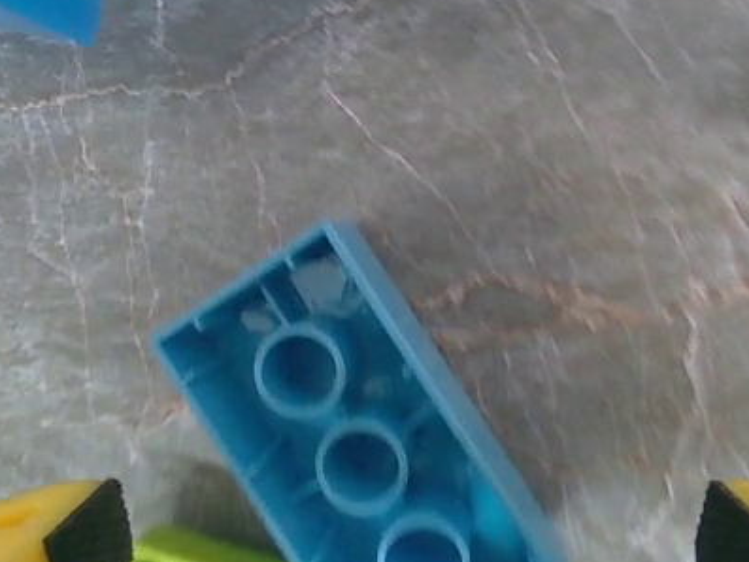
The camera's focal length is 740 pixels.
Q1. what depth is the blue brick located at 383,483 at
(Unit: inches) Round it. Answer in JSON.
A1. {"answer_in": 4}

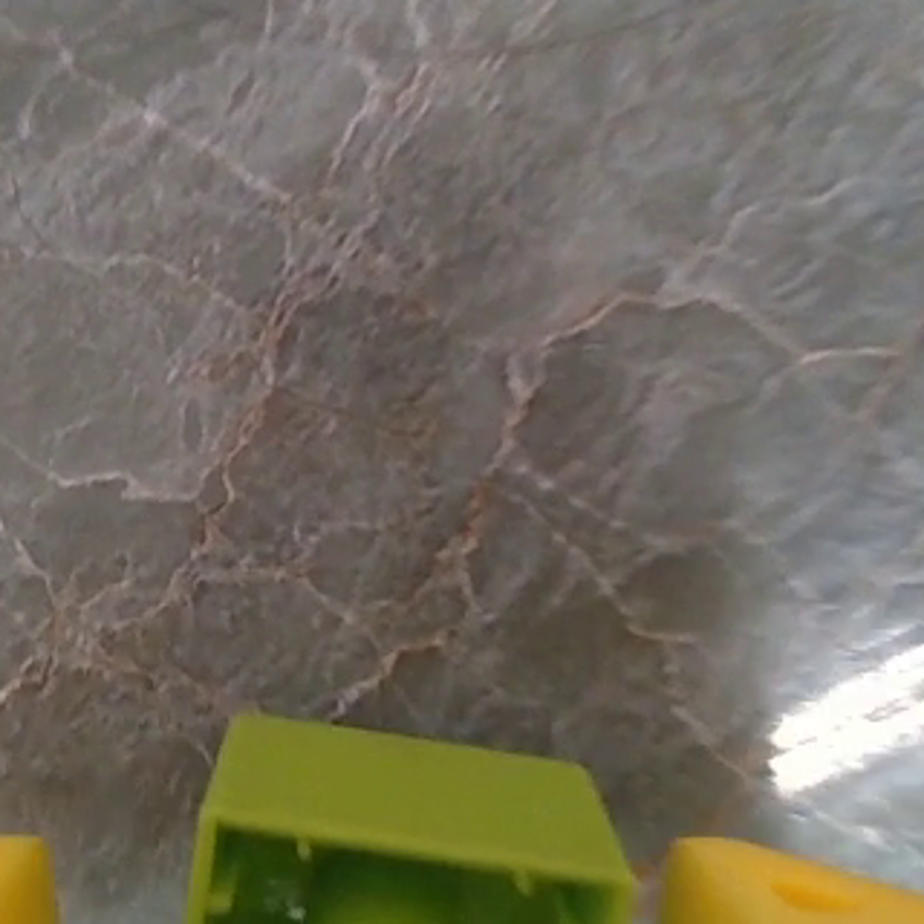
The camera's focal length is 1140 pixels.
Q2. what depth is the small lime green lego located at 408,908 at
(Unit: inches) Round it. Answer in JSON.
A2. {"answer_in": 3}

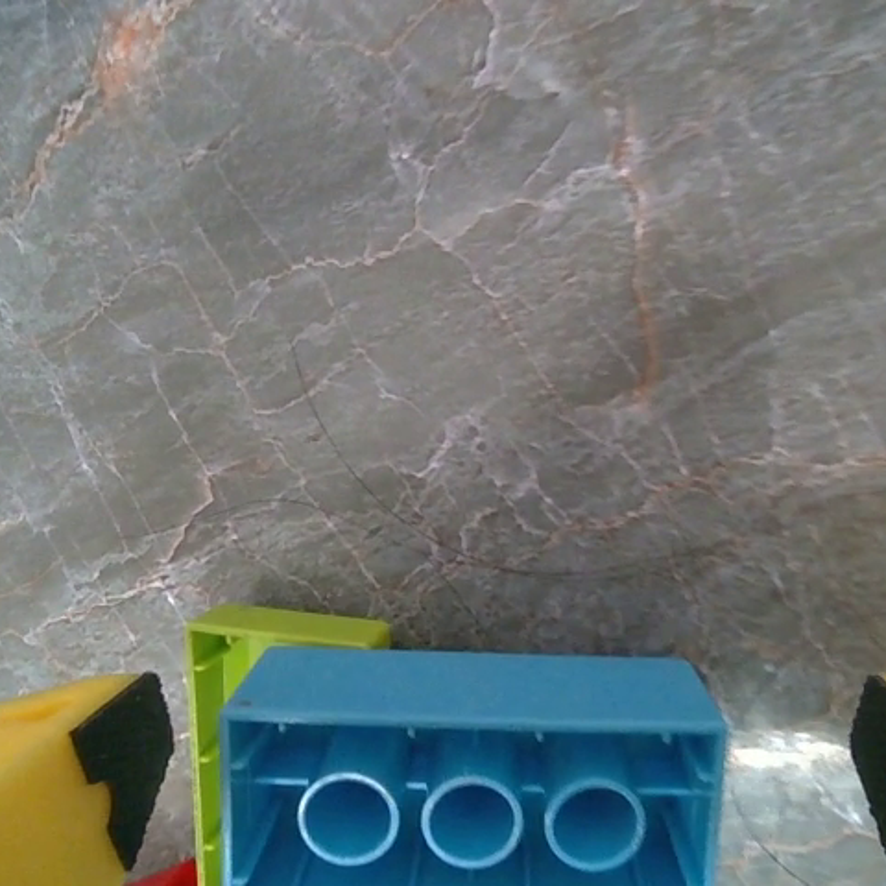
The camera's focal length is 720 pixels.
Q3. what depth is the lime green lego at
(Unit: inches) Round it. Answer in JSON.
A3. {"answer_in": 4}

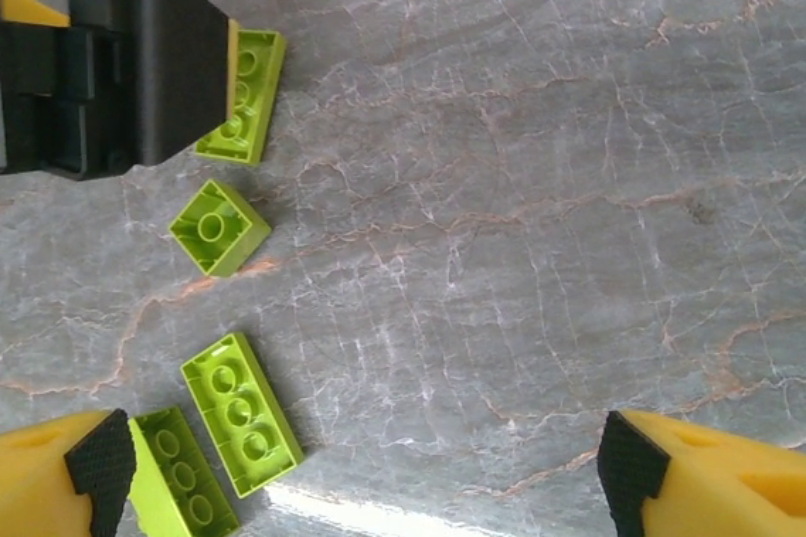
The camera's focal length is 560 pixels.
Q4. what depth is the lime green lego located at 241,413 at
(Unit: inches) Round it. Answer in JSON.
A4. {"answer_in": 10}

